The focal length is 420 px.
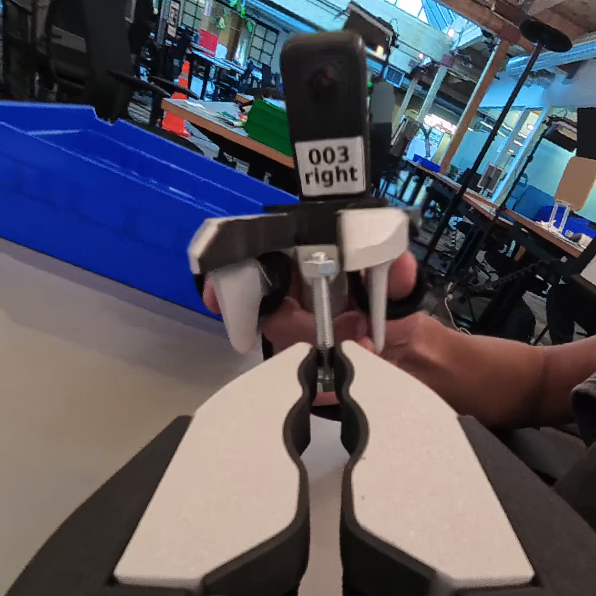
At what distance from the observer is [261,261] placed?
0.209 m

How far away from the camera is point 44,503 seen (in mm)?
207

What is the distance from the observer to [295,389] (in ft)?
0.333

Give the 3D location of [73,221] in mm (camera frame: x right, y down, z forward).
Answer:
(-196, -57, 411)

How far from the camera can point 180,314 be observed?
42.3 cm

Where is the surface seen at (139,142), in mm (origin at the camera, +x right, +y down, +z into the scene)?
(-190, -175, 583)

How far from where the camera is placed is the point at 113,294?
0.411 metres

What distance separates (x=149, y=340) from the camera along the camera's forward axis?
0.365 meters

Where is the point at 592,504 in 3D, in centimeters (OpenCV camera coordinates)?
(23.9, 16.9, 29.8)

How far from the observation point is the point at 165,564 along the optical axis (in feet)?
0.194

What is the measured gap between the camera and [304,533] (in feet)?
0.213

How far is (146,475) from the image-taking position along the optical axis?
7.7cm
